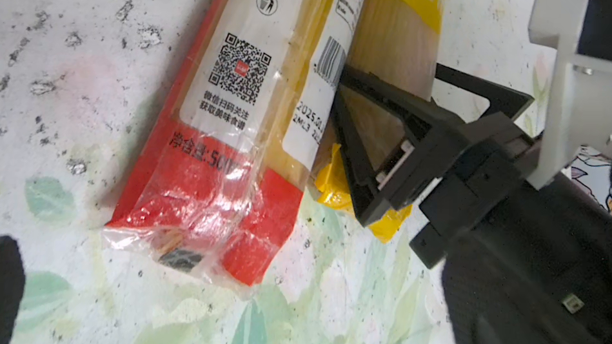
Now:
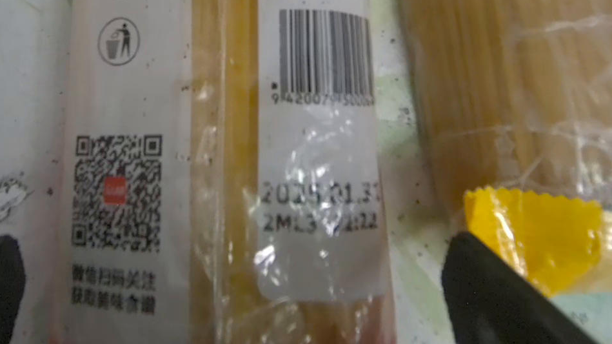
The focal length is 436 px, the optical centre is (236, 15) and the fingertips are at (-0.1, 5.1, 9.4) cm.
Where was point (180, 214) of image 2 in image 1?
[267, 94]
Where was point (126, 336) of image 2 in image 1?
[226, 133]
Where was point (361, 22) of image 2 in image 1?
[344, 56]
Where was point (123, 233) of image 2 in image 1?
[239, 89]
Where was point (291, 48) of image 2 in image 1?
[327, 54]
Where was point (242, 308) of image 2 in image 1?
[273, 146]
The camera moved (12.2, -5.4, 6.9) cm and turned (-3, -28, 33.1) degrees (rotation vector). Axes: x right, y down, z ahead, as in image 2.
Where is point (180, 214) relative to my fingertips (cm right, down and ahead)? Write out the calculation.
Match in image 1: (267, 94)
Lens distortion: small
Without the rotation = (267, 94) rotated by (3, 28, -33.1) degrees = (537, -20)
Parallax in x = 537 - 180 = 357 px
Pixels from centre = 537 - 236 = 301 px
Depth = (focal length × move right - pixels from centre × move ahead) / parallax = (436 × 12.2 - 301 × 6.9) / 357 = (5319.2 - 2076.9) / 357 = 3242.3 / 357 = 9.1 cm
Right of the camera ≈ -1.2 cm
Down from the camera ≈ 3.9 cm
From the fingertips = (right, down, depth) - fingertips = (-1.2, 3.9, 9.1) - (-0.1, 5.1, 9.4) = (-1.1, -1.2, -0.3) cm
Between the fingers? maybe
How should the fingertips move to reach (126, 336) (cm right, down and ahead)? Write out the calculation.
Match in image 1: (226, 133)
Lens distortion: small
Without the rotation = (226, 133) rotated by (3, 28, -33.1) degrees = (515, 43)
Parallax in x = 515 - 126 = 389 px
Pixels from centre = 515 - 236 = 279 px
Depth = (focal length × move right - pixels from centre × move ahead) / parallax = (436 × 12.2 - 279 × 6.9) / 389 = (5319.2 - 1925.1) / 389 = 3394.1 / 389 = 8.7 cm
Right of the camera ≈ -2.2 cm
Down from the camera ≈ 6.0 cm
From the fingertips = (right, down, depth) - fingertips = (-2.2, 6.0, 8.7) - (-0.1, 5.1, 9.4) = (-2.1, 0.9, -0.7) cm
Between the fingers? maybe
